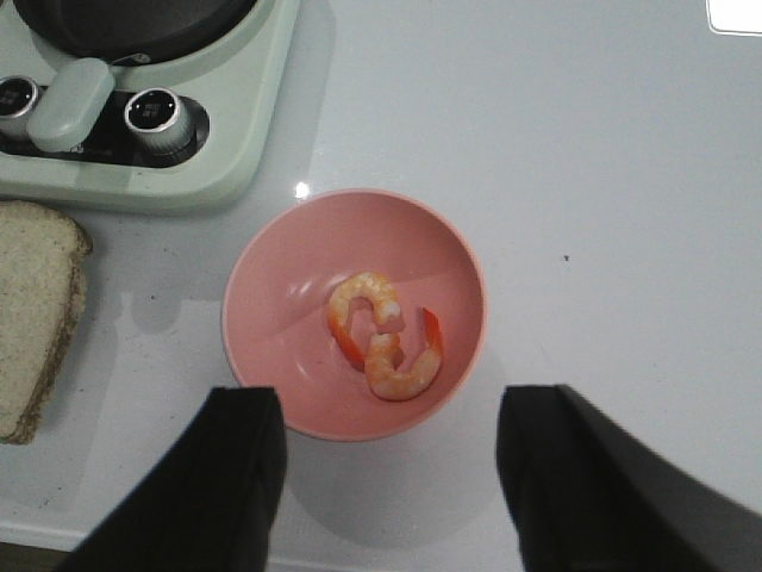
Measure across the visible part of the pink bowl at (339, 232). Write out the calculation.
True size ≈ 13.2 cm
Edges: (261, 231), (450, 396)
Size in the image = sqrt((450 - 261)^2 + (396 - 231)^2) = 251 px
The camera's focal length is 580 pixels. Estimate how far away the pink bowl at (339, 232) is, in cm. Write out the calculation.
Depth = focal length * true size / size in the image = 580 * 13.2 / 251 = 30.5 cm
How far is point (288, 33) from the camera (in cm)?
39.2
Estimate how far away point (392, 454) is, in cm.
32.1
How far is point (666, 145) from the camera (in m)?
0.388
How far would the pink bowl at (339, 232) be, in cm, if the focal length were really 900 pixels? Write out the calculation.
Depth = focal length * true size / size in the image = 900 * 13.2 / 251 = 47.3 cm
